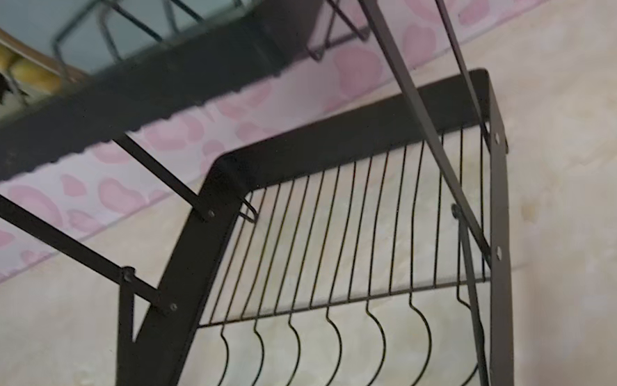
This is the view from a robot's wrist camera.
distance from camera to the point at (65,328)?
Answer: approx. 606 mm
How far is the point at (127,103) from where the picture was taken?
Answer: approx. 158 mm
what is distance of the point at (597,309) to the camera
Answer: approx. 253 mm
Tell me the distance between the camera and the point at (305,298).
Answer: approx. 394 mm
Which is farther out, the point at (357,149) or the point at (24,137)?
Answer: the point at (357,149)
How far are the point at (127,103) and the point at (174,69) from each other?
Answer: approx. 23 mm
